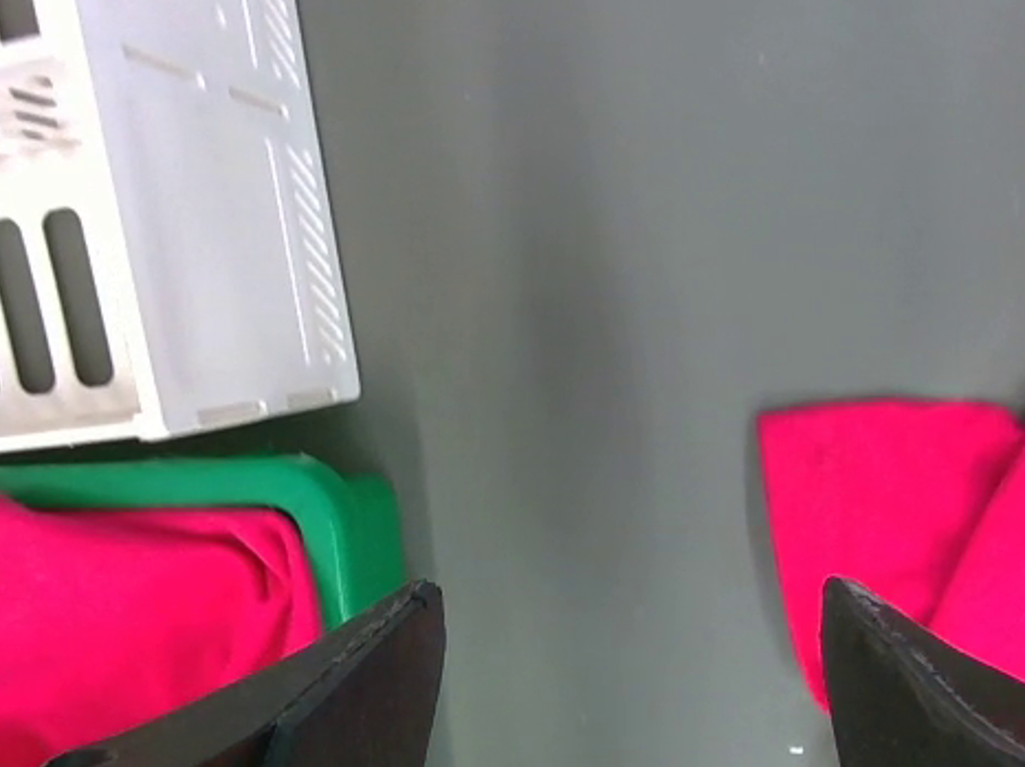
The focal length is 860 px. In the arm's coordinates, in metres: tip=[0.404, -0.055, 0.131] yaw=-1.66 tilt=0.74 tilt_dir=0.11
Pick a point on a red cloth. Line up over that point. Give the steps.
Red cloth: pixel (62, 631)
Going straight down, the gripper lands at: (699, 501)
Offset right in the image ≈ -0.157 m
Offset up in the image ≈ -0.026 m
Image right, in the arm's axes = (cos(yaw), sin(yaw)) = (cos(-1.66), sin(-1.66)) = (-0.089, -0.996)
Image up, in the arm's axes = (-sin(yaw), cos(yaw)) = (0.996, -0.089)
Move = offset right × image right + offset up × image up = -0.157 × (-0.089, -0.996) + (-0.026) × (0.996, -0.089) = (-0.012, 0.159) m
Goal = tip + move = (0.404, -0.055) + (-0.012, 0.159) = (0.392, 0.104) m
Distance to move = √((-0.012)² + 0.159²) = 0.159 m
Lined up to begin with (within 0.02 m)? 0.159 ≥ 0.02, so no
